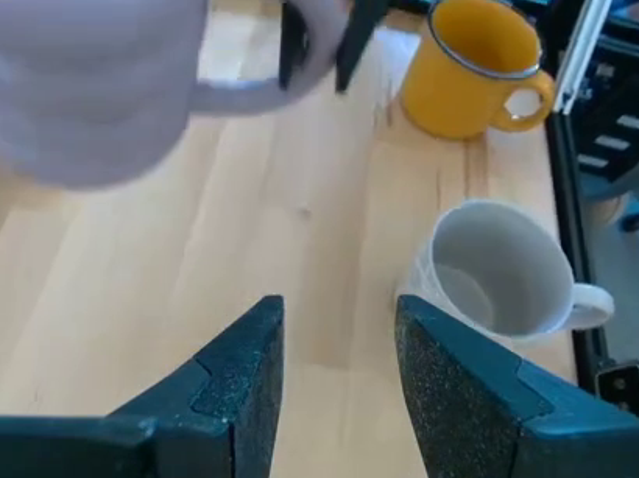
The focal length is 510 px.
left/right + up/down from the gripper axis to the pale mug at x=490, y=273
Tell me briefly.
It's 147mm to the right and 117mm down.
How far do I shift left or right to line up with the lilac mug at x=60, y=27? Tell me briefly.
About 64mm to the left.
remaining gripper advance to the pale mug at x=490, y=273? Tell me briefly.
268mm or so.
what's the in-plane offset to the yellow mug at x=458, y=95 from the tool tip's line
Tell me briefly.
Approximately 143mm to the right and 10mm up.
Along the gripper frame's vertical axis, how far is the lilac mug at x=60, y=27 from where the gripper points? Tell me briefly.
It's 59mm up.
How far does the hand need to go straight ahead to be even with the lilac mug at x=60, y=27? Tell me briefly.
I'd say 29mm.
